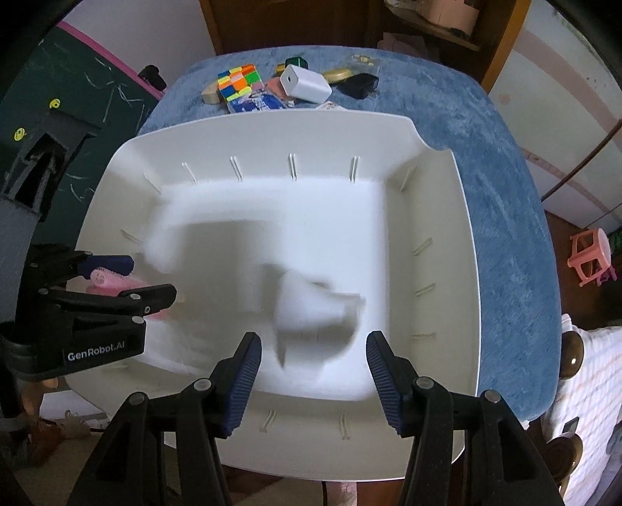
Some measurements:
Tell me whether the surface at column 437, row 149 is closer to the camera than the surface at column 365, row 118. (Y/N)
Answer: N.
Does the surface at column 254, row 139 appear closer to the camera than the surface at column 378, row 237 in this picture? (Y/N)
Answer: Y.
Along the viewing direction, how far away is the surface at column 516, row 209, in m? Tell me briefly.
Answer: 0.221m or so.
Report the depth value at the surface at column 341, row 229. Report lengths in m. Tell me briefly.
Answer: The camera is 0.218m from the surface at column 341, row 229.
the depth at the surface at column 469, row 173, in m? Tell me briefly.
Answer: I'd say 0.235m.
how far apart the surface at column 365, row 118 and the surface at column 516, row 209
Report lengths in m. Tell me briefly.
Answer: That's roughly 0.235m.
